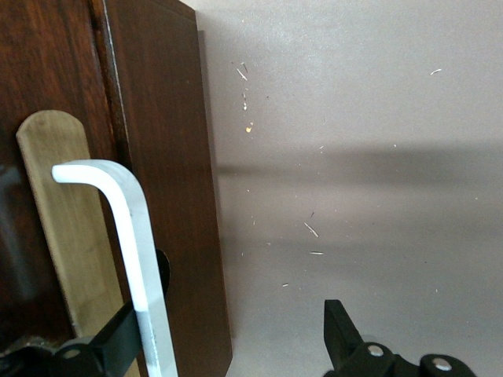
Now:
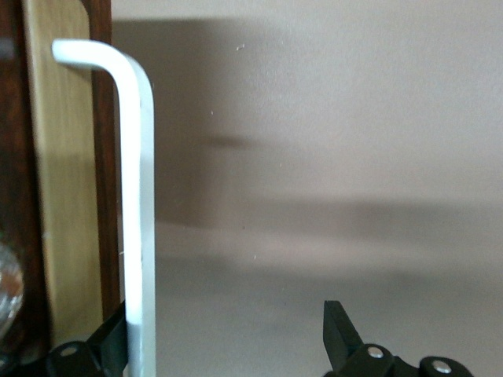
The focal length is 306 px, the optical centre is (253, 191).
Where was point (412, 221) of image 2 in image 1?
out of view
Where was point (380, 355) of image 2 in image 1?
on the gripper
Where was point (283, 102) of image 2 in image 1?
[488, 128]
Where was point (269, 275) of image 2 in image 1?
[454, 308]
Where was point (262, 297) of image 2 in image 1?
[445, 329]
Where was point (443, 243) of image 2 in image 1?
out of view
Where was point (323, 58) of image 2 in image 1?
out of view
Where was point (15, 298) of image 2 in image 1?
out of view
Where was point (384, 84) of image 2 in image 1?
out of view
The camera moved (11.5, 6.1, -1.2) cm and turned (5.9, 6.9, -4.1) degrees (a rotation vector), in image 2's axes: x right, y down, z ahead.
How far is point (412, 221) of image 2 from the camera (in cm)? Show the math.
In image 1: out of view, so can't triangulate
Depth by eye ≈ 24.2 cm
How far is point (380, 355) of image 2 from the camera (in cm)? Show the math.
In image 1: it moves with the camera, so can't triangulate
Depth by eye ≈ 10.0 cm
